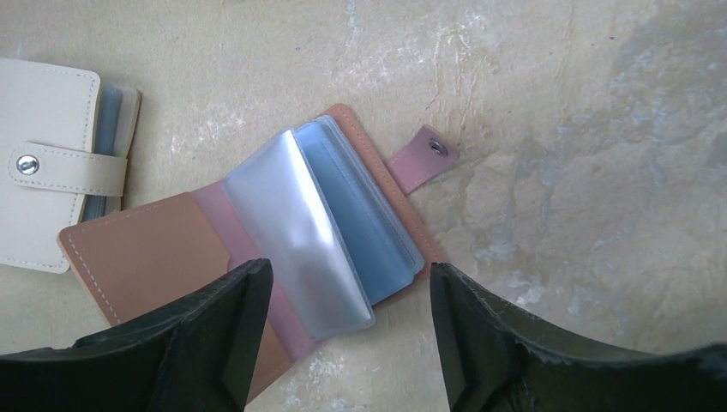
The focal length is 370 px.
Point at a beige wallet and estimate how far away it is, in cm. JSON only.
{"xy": [57, 173], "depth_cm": 18.4}
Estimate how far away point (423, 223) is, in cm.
20.1
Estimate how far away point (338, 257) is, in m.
0.16
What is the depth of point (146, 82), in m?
0.21
